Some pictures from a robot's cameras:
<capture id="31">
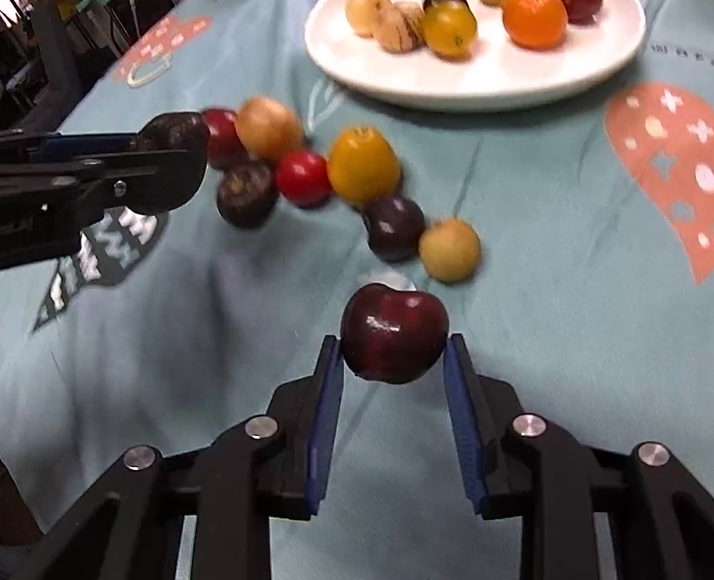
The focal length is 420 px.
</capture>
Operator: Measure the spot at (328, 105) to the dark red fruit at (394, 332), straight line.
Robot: ~20.5 cm
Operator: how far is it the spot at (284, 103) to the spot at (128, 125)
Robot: Somewhere around 18.9 cm.
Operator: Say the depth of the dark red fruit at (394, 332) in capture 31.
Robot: 11.1 cm.
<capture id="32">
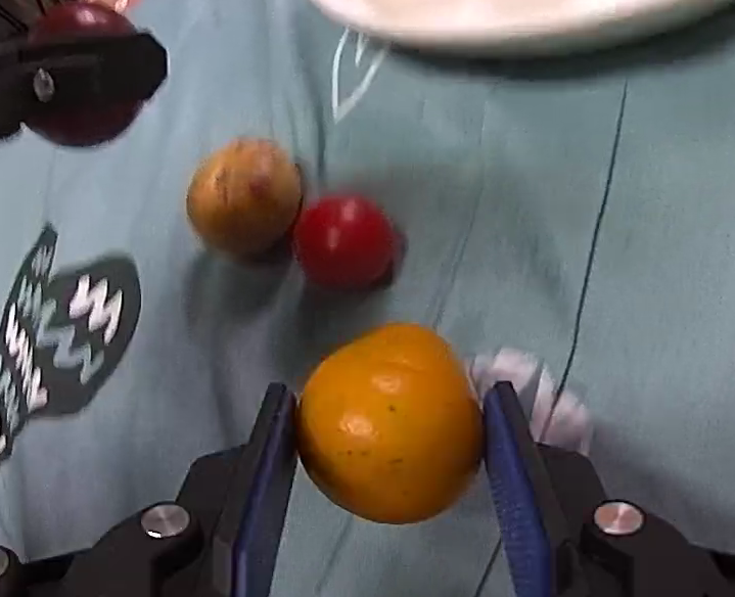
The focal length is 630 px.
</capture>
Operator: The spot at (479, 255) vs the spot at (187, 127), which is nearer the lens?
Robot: the spot at (479, 255)
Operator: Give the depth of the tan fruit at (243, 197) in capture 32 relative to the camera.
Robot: Its depth is about 21.4 cm.
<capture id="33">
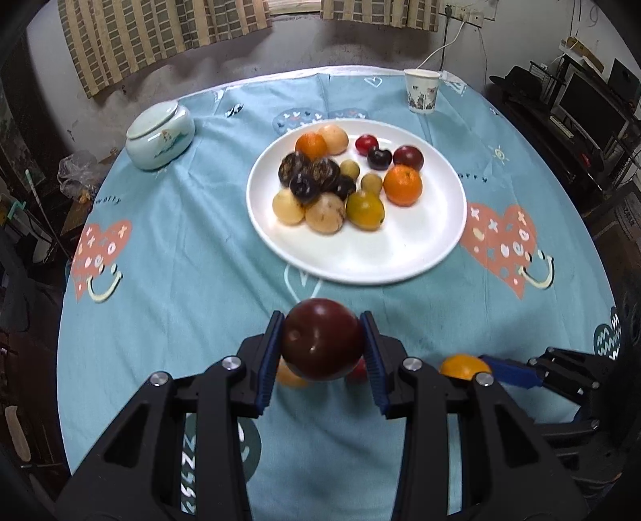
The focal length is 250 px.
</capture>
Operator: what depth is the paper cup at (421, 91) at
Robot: The camera is 34.3 cm from the paper cup at (421, 91).
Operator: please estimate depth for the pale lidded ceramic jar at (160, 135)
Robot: The pale lidded ceramic jar at (160, 135) sits about 29.3 cm away.
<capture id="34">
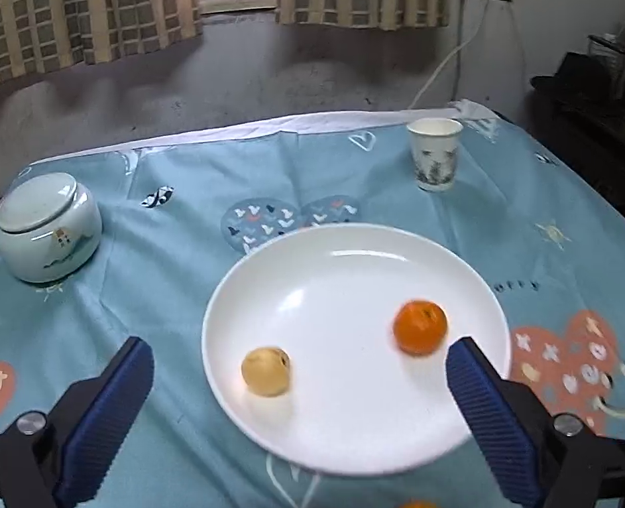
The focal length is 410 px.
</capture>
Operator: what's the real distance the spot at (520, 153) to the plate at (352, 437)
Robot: approx 50.7 cm
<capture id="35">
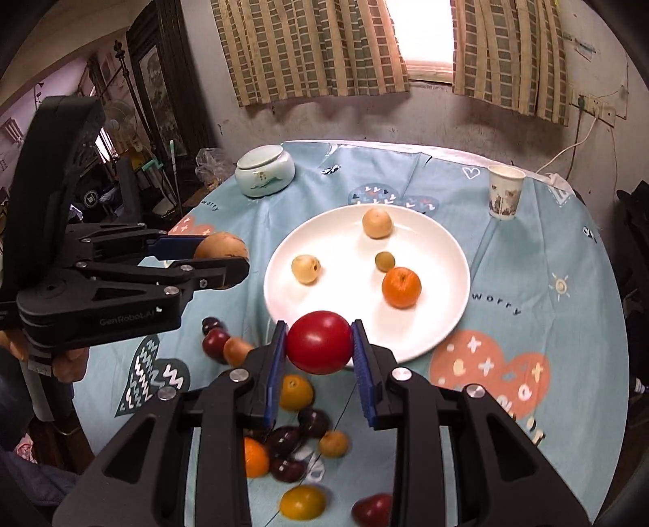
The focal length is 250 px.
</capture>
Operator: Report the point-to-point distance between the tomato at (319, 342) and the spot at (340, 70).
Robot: approx 96.4 cm
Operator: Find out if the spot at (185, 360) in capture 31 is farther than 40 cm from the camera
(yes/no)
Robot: no
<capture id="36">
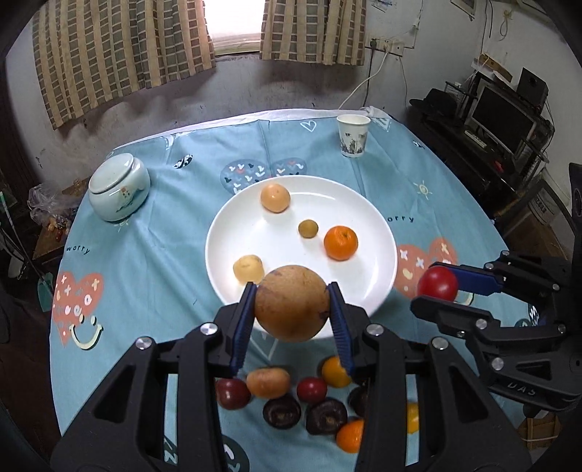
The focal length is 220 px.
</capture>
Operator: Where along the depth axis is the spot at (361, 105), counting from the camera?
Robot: That's 103.7 cm.
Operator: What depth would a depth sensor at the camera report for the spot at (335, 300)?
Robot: Close to 10.2 cm.
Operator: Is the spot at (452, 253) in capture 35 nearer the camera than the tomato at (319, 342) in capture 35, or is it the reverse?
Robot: The tomato at (319, 342) in capture 35.
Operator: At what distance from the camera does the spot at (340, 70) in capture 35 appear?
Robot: 70.9 cm from the camera.
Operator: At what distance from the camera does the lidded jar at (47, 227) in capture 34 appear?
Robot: 35.7 cm or so.
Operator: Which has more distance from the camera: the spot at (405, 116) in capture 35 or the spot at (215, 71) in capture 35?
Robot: That would be the spot at (215, 71) in capture 35.
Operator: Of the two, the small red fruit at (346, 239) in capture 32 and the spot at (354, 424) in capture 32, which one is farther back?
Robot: The small red fruit at (346, 239) in capture 32 is the more distant one.
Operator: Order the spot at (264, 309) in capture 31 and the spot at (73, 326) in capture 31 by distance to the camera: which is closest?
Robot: The spot at (264, 309) in capture 31, by the look of it.
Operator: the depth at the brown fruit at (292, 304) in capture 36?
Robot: It's about 9.9 cm away.
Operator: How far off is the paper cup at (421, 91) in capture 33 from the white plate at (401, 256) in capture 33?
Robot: I'd say 33.0 cm.
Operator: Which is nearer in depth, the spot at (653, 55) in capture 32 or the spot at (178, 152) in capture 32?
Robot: The spot at (653, 55) in capture 32, I think.
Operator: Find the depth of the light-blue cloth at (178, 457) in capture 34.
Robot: Maybe 26.3 cm.
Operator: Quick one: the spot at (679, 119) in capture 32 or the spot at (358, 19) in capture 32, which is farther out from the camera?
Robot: My answer is the spot at (358, 19) in capture 32.
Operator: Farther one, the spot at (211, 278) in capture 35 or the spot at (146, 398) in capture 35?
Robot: The spot at (146, 398) in capture 35 is more distant.
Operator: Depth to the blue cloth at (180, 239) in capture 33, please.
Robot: Roughly 26.8 cm from the viewpoint.
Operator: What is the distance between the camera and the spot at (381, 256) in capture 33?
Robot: I'd say 24.4 cm.
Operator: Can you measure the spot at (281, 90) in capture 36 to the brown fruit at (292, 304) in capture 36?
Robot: I'd say 107.1 cm.
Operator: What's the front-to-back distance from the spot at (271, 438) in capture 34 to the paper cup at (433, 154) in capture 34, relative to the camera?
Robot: 22.4 cm behind.
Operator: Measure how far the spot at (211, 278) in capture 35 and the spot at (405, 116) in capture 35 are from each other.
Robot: Close to 107.0 cm.
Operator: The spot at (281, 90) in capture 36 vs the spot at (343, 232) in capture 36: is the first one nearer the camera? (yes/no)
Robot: no
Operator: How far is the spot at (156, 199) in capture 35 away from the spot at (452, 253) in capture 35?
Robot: Looks like 284.1 cm.
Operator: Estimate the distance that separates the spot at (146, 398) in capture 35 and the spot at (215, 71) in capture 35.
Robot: It's about 160.9 cm.
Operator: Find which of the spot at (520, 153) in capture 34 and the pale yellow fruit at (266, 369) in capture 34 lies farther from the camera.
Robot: The spot at (520, 153) in capture 34 is further.
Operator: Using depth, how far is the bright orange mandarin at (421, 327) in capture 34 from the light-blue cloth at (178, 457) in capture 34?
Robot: Roughly 21.1 cm.
